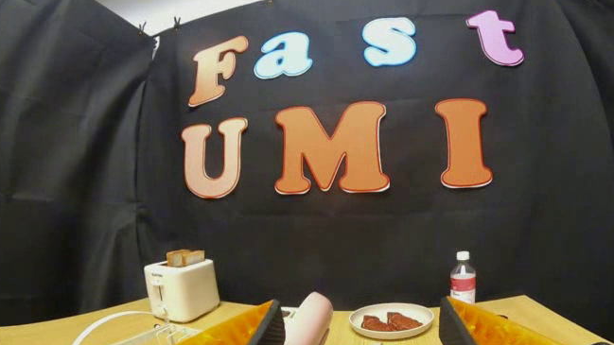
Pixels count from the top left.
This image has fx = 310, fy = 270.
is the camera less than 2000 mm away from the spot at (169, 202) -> Yes.
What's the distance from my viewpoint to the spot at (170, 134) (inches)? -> 46 in.
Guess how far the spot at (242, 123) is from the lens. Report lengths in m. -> 1.08 m.
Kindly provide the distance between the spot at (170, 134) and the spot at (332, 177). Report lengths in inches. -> 28 in.
